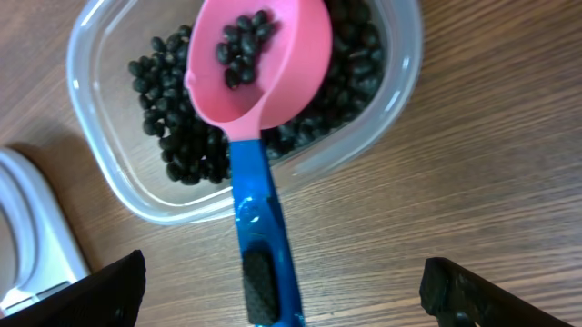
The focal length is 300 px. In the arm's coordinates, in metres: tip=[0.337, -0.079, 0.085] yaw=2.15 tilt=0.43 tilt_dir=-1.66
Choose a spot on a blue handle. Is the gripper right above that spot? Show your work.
Blue handle: at (257, 207)
Where the gripper would land: (294, 261)
Gap right in the image ~ -0.016 m
Gap up in the image ~ 0.016 m
Image right, in the arm's axes = (cos(yaw), sin(yaw)) = (cos(2.15), sin(2.15)) = (-0.547, 0.837)
Image up, in the arm's axes = (-sin(yaw), cos(yaw)) = (-0.837, -0.547)
Move = gap right * image right + gap up * image up = -0.016 * (-0.547, 0.837) + 0.016 * (-0.837, -0.547) = (-0.005, -0.022) m
Goal = tip + move = (0.337, -0.079) + (-0.005, -0.022) = (0.332, -0.101) m
Distance to move = sqrt((-0.005)**2 + (-0.022)**2) = 0.023 m
Lined up (within 0.02 m)? 0.023 >= 0.02, so no
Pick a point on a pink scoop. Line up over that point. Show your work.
Pink scoop: at (296, 48)
Where the gripper would land: (294, 261)
Gap right in the image ~ -0.008 m
Gap up in the image ~ 0.074 m
Image right, in the arm's axes = (cos(yaw), sin(yaw)) = (cos(2.15), sin(2.15)) = (-0.547, 0.837)
Image up, in the arm's axes = (-sin(yaw), cos(yaw)) = (-0.837, -0.547)
Move = gap right * image right + gap up * image up = -0.008 * (-0.547, 0.837) + 0.074 * (-0.837, -0.547) = (-0.058, -0.047) m
Goal = tip + move = (0.337, -0.079) + (-0.058, -0.047) = (0.279, -0.126) m
Distance to move = sqrt((-0.058)**2 + (-0.047)**2) = 0.075 m
Lined up before the move (within 0.02 m)? 0.075 >= 0.02, so no
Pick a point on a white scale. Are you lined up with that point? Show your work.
White scale: at (51, 267)
Where the gripper would land: (294, 261)
Gap right in the image ~ -0.268 m
Gap up in the image ~ -0.096 m
Image right, in the arm's axes = (cos(yaw), sin(yaw)) = (cos(2.15), sin(2.15)) = (-0.547, 0.837)
Image up, in the arm's axes = (-sin(yaw), cos(yaw)) = (-0.837, -0.547)
Move = gap right * image right + gap up * image up = -0.268 * (-0.547, 0.837) + (-0.096) * (-0.837, -0.547) = (0.227, -0.172) m
Goal = tip + move = (0.337, -0.079) + (0.227, -0.172) = (0.564, -0.251) m
Distance to move = sqrt(0.227**2 + (-0.172)**2) = 0.285 m
Lined up (within 0.02 m)? 0.285 >= 0.02, so no
